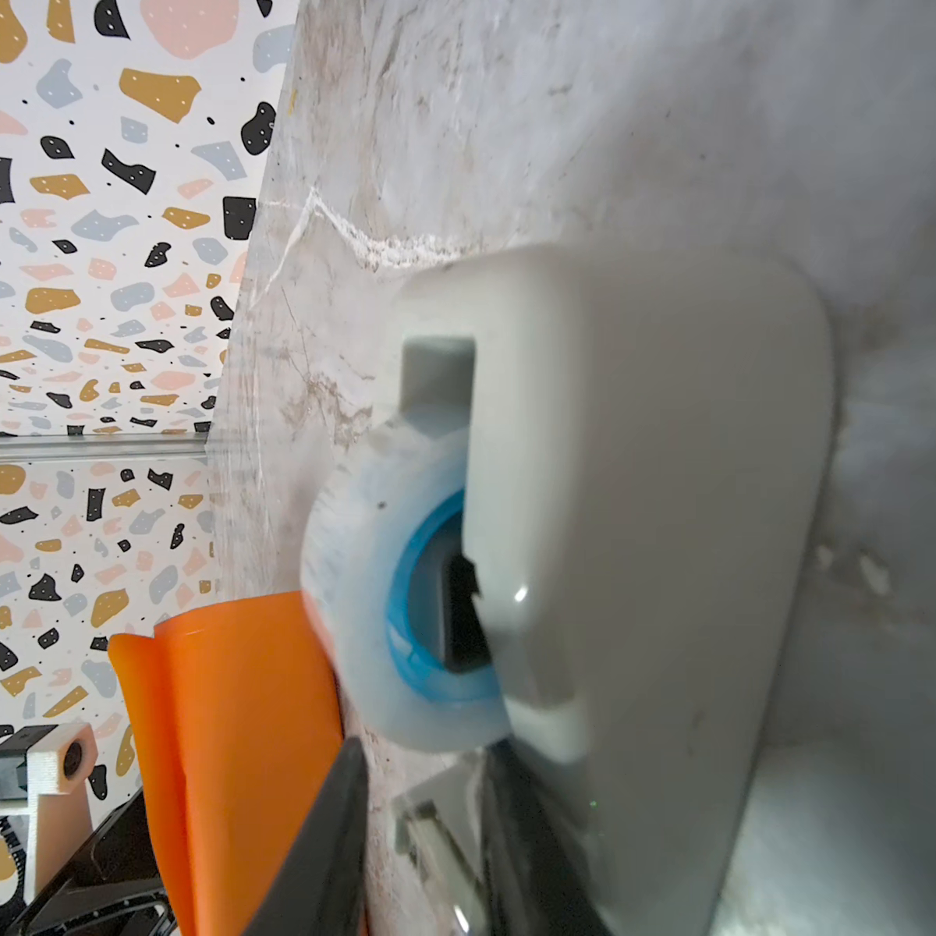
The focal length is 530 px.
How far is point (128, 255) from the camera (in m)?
0.537
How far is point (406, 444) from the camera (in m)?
0.074
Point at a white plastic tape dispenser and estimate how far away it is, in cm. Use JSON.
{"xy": [558, 528], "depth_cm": 6.0}
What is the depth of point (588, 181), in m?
0.115
